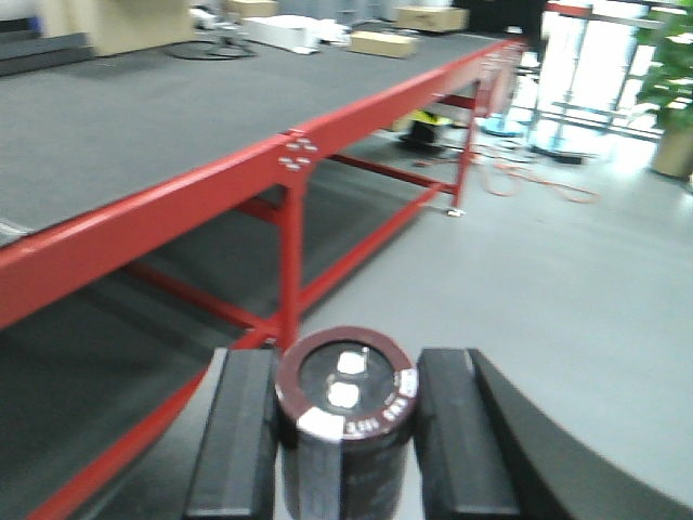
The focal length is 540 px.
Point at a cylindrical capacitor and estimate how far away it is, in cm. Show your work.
Position in the image: (348, 384)
Endpoints: (283, 423), (410, 423)
Size in the image = 410 − 283 = 127 px
Real size ≈ 2.4 cm
Depth = focal length × real size / size in the image = 540 × 2.4 / 127 = 10.2 cm
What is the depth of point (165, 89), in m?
1.14
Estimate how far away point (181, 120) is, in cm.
101.2
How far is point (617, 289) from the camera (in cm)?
230.5
